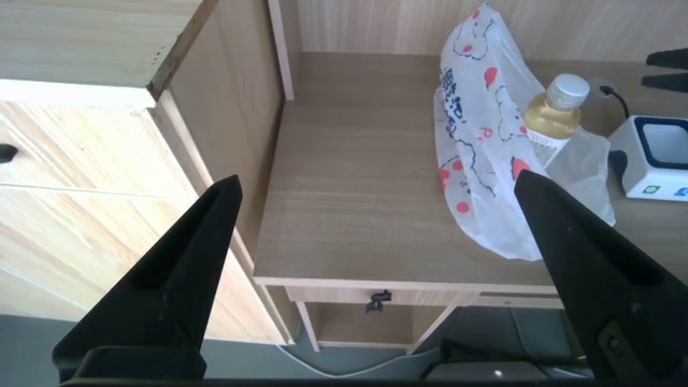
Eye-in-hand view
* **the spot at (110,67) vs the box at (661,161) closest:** The spot at (110,67)
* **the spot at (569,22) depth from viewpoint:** 647 mm
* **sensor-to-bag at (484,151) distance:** 457 mm
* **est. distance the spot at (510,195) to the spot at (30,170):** 534 mm
